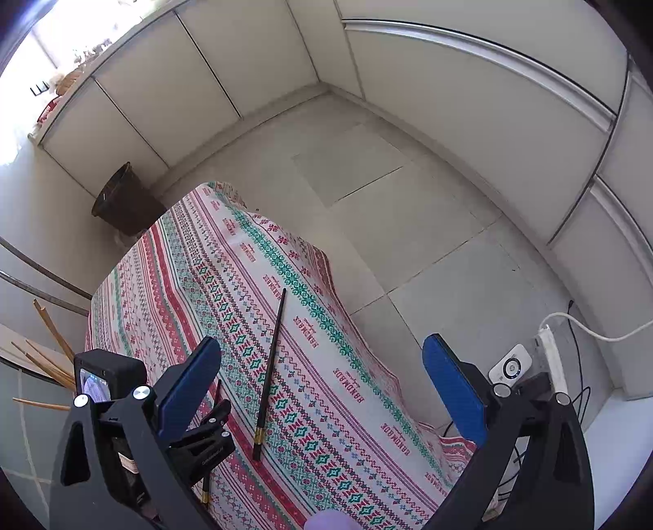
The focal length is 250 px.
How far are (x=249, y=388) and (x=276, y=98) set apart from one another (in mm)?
1156

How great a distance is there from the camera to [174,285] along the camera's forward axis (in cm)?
33.6

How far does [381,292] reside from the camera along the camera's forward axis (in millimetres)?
529

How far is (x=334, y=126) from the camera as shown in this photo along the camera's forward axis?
0.856 metres

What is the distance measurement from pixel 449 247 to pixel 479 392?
20.72 inches

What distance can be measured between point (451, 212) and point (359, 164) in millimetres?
320

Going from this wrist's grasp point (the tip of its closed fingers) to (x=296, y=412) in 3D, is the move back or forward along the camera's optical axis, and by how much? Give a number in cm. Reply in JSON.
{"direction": "forward", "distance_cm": 9.3}

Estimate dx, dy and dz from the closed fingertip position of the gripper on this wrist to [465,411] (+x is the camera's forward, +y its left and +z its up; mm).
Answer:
(-64, -47, -12)

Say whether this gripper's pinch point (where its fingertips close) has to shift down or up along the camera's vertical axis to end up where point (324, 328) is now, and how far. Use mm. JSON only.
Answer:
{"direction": "down", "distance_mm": 25}

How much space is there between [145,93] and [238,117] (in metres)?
0.459

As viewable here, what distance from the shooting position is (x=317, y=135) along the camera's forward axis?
85.9cm

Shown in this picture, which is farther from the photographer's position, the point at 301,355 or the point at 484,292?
the point at 484,292

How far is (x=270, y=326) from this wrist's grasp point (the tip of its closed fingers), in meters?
0.159

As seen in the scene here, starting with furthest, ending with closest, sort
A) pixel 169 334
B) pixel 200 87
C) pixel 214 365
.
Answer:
1. pixel 200 87
2. pixel 169 334
3. pixel 214 365

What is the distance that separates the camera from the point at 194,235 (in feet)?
1.251

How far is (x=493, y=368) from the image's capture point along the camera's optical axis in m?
0.374

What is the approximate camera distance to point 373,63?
53.1 centimetres

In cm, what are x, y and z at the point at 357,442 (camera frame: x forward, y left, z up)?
(19.0, -3.3, -16.0)

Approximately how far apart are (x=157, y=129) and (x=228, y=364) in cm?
106.3

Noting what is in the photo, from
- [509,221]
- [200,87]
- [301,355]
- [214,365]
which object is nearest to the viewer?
[214,365]

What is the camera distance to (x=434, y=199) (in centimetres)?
58.7

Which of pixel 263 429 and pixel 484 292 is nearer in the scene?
pixel 263 429

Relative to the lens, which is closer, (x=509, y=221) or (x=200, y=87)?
(x=509, y=221)

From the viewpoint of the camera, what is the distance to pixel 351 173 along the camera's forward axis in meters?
0.712

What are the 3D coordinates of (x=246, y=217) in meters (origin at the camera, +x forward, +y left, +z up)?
(0.380, 0.120, 0.082)

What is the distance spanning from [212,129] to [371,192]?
80.2 cm

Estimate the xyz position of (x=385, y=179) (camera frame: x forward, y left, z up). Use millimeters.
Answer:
(664, -177, 253)
